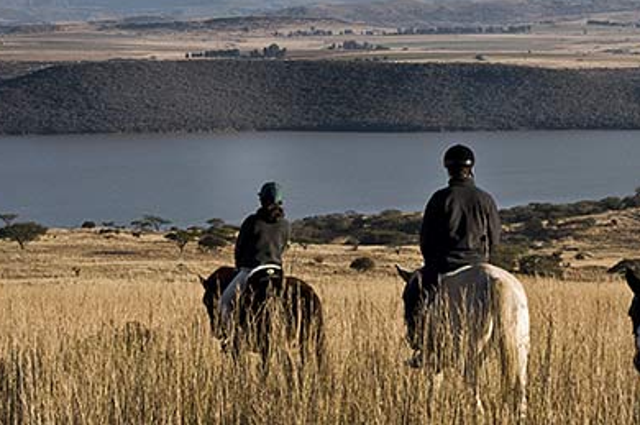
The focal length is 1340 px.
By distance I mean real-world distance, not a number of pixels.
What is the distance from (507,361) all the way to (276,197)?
2722 millimetres

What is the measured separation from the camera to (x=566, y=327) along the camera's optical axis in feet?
36.9

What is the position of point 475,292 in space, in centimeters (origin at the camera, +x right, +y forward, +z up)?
(94, 808, -49)

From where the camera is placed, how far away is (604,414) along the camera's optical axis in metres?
6.57

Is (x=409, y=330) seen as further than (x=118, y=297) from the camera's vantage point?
No

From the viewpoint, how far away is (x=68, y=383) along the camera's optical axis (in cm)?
747

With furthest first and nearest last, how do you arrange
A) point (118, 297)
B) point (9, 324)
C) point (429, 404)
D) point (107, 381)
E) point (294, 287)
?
point (118, 297)
point (9, 324)
point (294, 287)
point (107, 381)
point (429, 404)

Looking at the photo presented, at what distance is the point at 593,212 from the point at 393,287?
3828 centimetres

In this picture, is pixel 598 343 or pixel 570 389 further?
pixel 598 343

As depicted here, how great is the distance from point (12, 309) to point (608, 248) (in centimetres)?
3408

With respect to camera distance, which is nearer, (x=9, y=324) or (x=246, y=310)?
(x=246, y=310)

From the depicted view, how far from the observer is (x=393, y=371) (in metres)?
7.67

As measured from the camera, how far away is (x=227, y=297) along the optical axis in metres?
9.92

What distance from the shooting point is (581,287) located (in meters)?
22.6

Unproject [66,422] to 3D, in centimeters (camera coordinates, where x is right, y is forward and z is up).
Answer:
(-134, 727, -111)

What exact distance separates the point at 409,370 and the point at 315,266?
93.7 feet

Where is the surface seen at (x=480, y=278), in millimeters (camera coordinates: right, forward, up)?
(974, 8129, -401)

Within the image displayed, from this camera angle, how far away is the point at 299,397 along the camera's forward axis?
743 cm

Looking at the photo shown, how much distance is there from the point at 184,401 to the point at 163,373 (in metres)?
0.50

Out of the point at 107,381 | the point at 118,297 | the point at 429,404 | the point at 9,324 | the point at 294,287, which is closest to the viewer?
the point at 429,404

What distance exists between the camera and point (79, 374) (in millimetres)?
8366

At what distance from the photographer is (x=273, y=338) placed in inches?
324

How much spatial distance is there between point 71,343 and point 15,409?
1.96m
